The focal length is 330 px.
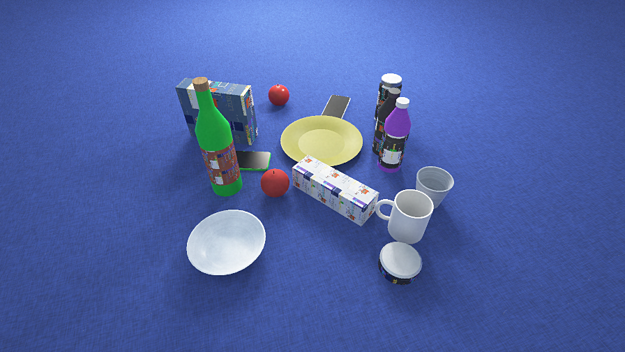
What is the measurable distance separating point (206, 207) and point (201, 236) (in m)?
0.101

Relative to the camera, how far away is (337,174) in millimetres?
794

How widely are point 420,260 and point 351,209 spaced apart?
0.605 feet

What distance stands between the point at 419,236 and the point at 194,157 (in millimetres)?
641

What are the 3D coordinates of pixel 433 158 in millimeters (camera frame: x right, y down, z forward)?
(345, -49, 931)

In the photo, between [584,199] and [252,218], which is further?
[584,199]

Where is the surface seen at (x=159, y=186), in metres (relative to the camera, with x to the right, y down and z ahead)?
(-0.402, 0.027, 0.856)

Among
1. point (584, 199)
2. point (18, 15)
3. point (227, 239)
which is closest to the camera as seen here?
point (227, 239)

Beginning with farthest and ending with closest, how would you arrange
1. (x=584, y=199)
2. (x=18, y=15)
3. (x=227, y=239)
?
(x=18, y=15)
(x=584, y=199)
(x=227, y=239)

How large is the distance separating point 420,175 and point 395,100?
0.661ft

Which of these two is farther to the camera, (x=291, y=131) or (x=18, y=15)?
(x=18, y=15)

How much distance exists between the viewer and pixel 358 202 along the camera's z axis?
730mm

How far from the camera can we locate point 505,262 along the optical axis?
69.4 centimetres

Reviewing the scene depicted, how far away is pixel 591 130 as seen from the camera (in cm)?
102.5

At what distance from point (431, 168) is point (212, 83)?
24.60 inches

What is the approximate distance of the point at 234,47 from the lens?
4.827 feet

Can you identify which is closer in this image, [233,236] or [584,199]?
[233,236]

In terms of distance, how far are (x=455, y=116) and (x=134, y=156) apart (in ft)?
3.294

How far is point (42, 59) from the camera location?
4.544 feet

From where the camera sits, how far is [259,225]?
0.726 meters

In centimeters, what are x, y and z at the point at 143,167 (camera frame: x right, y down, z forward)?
(-47.1, -2.4, 90.8)

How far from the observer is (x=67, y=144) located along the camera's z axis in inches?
38.53

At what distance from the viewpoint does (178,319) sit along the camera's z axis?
61.1 centimetres
